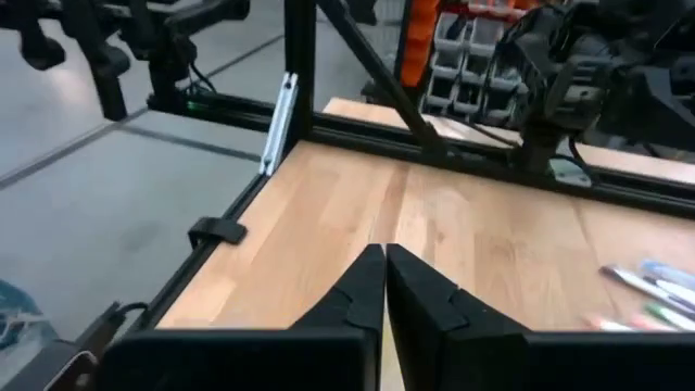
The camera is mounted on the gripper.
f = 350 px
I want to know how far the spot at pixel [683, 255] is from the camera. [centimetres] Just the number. 42.2
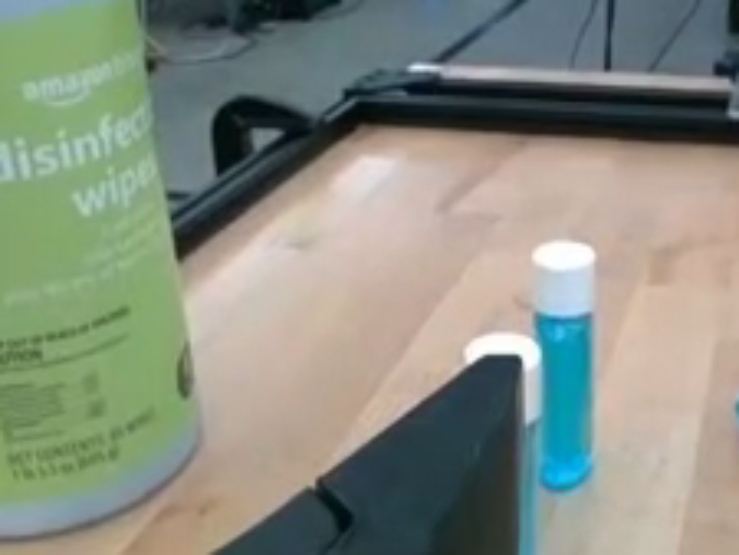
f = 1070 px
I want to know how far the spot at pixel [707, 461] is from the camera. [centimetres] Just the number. 41.3
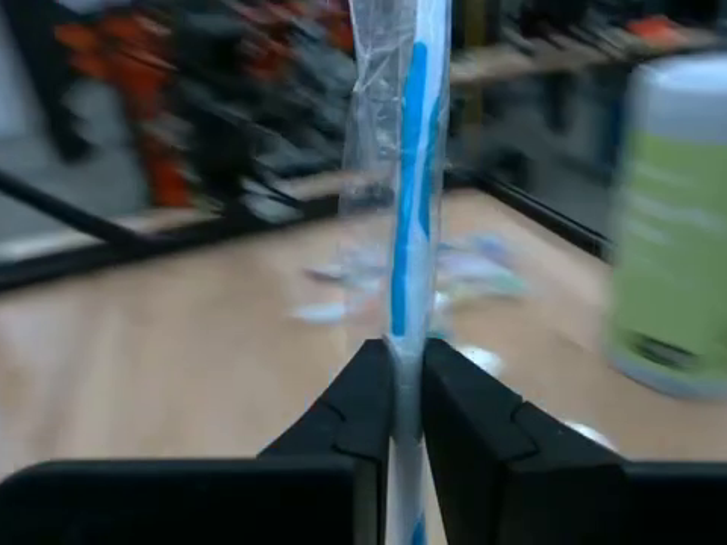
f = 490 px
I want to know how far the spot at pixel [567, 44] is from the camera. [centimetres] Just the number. 258.2
